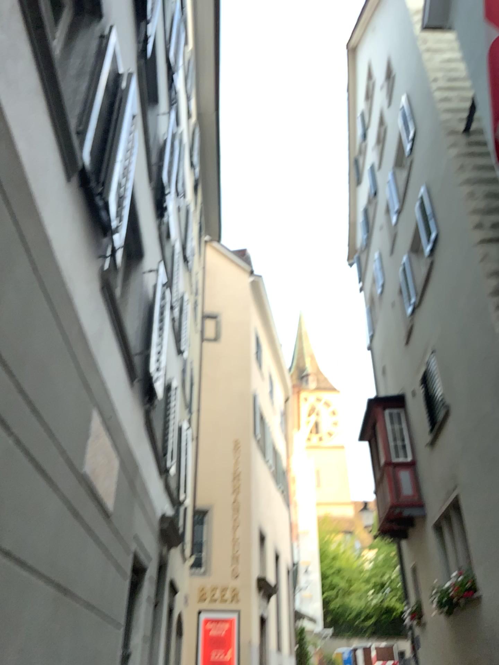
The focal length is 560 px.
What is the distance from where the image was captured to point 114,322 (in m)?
4.20

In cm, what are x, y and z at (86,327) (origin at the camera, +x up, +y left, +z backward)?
(2, 99, -338)

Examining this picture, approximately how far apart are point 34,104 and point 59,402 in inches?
55.3

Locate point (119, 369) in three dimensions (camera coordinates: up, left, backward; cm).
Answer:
(-30, 103, -440)

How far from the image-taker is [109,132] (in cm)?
359

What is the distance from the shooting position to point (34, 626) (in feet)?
8.11

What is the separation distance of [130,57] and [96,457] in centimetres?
318

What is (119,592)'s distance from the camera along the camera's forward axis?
4398 millimetres

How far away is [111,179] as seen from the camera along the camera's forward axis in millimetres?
3693

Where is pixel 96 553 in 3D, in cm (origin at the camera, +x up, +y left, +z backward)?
(-147, 102, -370)

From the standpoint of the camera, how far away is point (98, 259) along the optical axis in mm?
3670

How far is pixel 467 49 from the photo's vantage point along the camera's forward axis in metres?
3.44

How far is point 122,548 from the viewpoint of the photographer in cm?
445

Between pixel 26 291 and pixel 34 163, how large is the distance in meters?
0.56

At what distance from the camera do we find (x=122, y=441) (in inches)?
173
